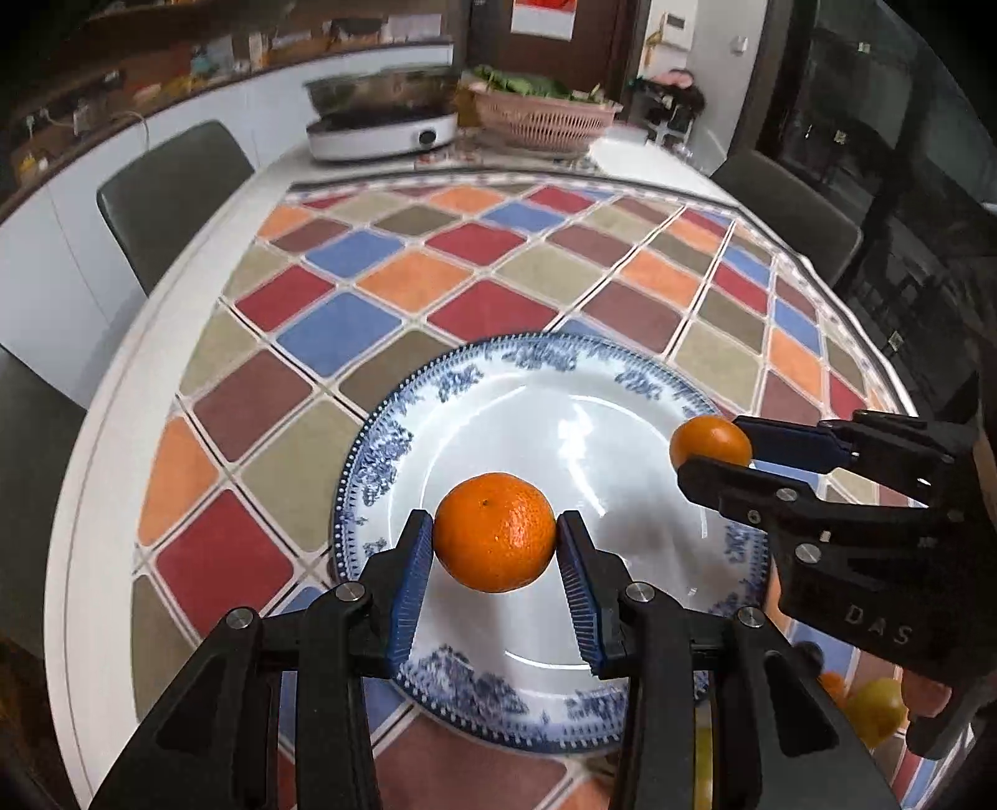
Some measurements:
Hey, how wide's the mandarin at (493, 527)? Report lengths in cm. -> 3.6 centimeters
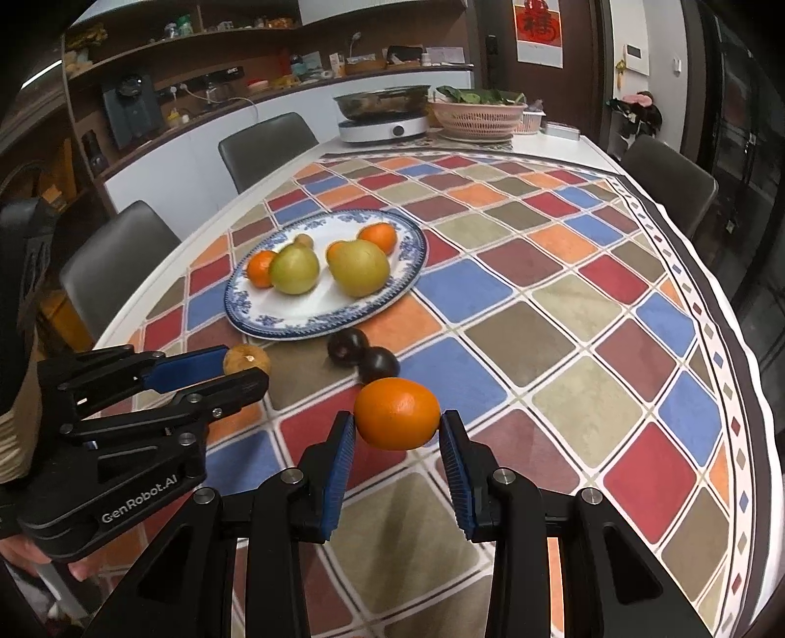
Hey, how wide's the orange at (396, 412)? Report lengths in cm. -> 3.3 centimeters
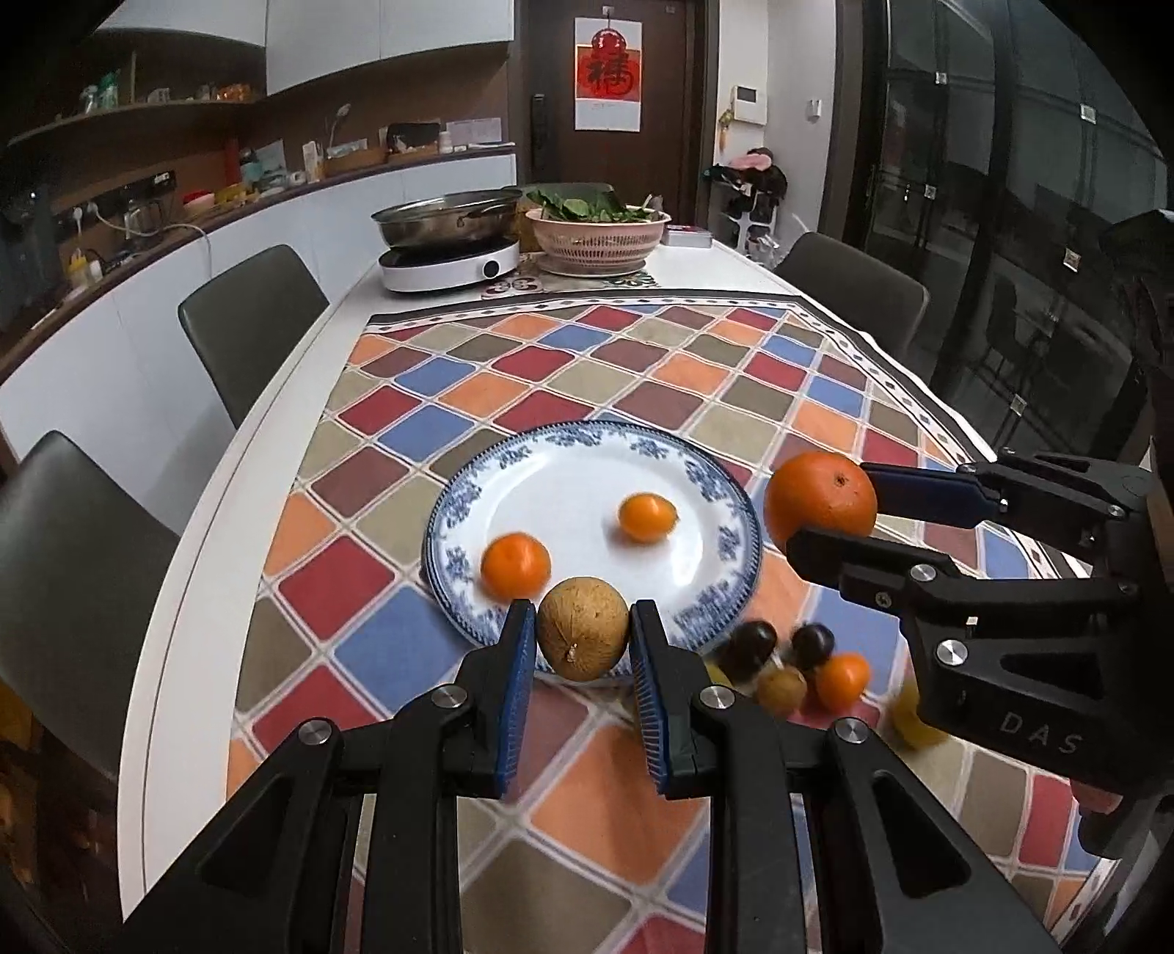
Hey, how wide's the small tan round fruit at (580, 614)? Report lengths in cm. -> 2.4 centimeters
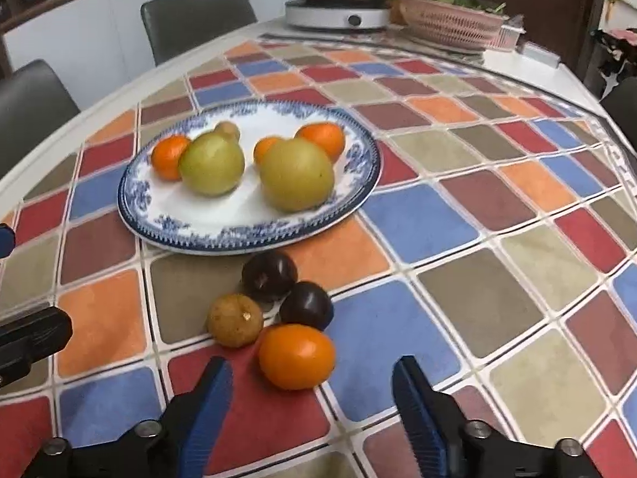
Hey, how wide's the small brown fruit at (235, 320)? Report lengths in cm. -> 2.8 centimeters
